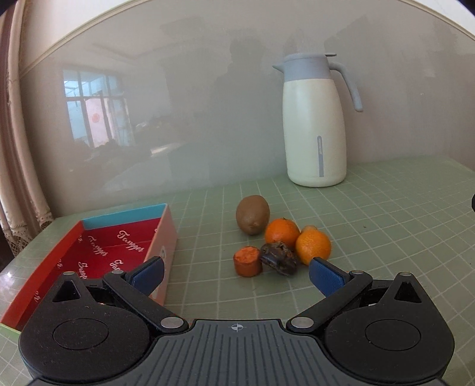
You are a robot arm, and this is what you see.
**Question:** Compute the position of the white jug relative to the camera in metres. Axis convention: x right, y down, z forward.
**Answer:** (0.131, -0.161, 0.350)

**Question:** Along the camera axes (x right, y down, z forward), how far is the kiwi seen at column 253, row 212 from the camera in each direction? Give signed values in metres.
**Answer:** (0.020, 0.009, 0.282)

